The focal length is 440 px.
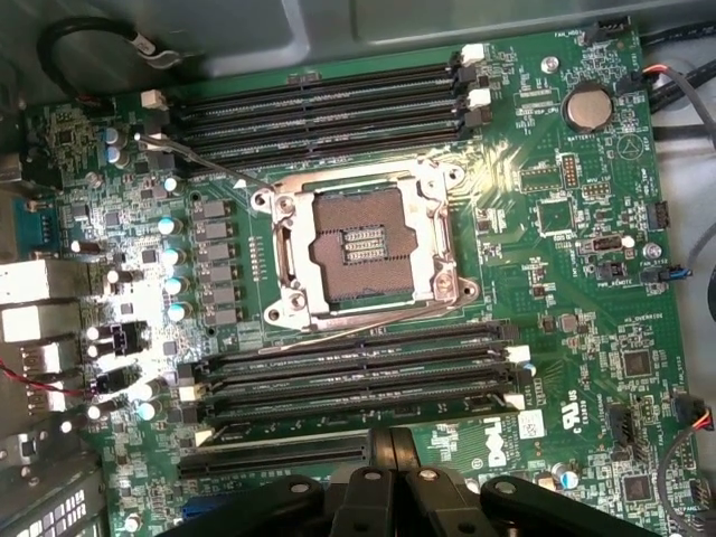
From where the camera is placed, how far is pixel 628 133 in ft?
0.683

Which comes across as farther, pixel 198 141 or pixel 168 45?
pixel 198 141

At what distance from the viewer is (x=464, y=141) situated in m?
0.212

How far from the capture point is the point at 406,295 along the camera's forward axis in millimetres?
209

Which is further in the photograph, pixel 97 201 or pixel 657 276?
pixel 97 201

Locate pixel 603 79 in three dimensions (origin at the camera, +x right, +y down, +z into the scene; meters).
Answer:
(0.118, -0.093, 0.209)

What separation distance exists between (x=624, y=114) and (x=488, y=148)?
0.067 meters

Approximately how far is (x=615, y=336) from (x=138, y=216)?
239 millimetres

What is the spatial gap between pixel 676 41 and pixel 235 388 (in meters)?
0.281

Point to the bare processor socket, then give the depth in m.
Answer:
(364, 239), 0.212 m

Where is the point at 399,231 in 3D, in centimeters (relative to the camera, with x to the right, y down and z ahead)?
(2.0, -2.0, 21.0)

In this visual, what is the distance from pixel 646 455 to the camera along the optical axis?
0.674 feet

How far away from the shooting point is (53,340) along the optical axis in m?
0.205

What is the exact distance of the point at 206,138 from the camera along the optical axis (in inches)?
8.42

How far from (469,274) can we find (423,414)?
6.9 cm

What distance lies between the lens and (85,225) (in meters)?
0.219

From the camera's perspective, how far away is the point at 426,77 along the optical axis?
0.685ft
